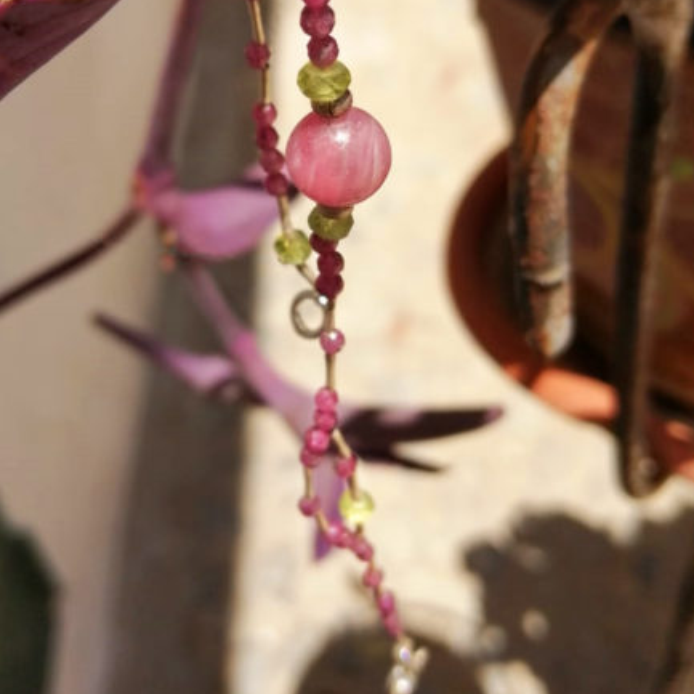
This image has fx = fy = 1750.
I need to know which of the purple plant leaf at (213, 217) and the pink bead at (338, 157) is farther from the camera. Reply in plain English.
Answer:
I think the purple plant leaf.
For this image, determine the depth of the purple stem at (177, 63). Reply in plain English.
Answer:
Around 9.0 inches.
